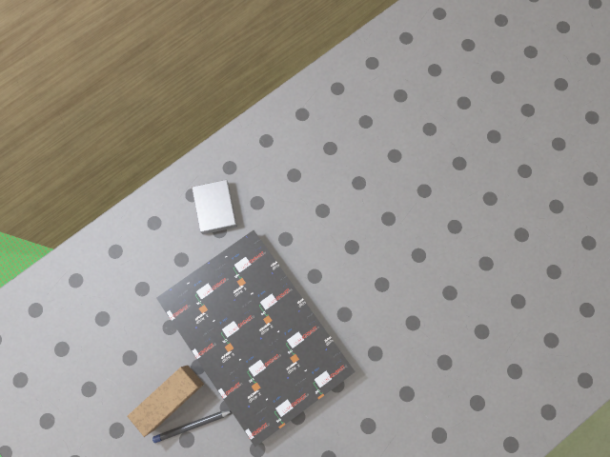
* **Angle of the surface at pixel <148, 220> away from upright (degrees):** 90°
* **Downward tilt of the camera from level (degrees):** 79°
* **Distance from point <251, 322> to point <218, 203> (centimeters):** 14.9 cm
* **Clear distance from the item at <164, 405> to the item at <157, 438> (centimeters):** 0.5 cm
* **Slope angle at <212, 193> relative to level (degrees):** 0°
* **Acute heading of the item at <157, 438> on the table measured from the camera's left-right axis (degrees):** 20°
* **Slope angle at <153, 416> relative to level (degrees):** 0°
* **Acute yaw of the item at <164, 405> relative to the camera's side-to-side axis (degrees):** 43°
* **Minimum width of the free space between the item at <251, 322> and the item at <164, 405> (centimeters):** 1.2 cm
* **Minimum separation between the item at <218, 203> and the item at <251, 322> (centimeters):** 1.8 cm
